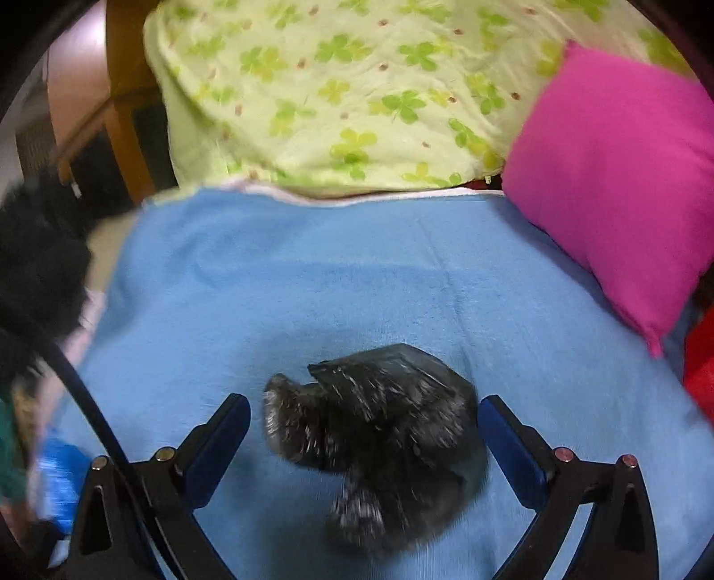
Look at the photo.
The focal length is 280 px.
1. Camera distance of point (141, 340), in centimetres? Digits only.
26.1
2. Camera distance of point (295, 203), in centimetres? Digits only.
42.4
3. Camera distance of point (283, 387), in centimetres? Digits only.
13.8
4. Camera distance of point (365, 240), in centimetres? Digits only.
33.1
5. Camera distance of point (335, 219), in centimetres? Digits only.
38.8
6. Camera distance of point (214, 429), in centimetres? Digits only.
7.9
